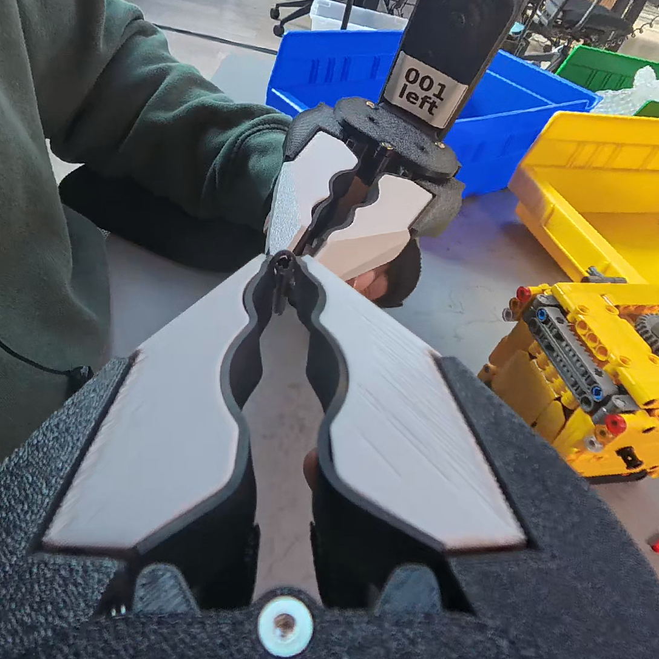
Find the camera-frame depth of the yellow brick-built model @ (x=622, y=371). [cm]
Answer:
22.6 cm from the camera.
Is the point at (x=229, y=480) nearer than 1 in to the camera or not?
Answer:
No.
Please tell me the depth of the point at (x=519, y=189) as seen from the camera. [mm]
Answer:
The point at (x=519, y=189) sits about 488 mm away.
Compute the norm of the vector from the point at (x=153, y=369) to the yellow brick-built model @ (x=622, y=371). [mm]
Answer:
Close to 211 mm.
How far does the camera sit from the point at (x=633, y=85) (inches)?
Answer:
Its depth is about 30.4 in.
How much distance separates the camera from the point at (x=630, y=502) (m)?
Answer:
Close to 0.308 m.
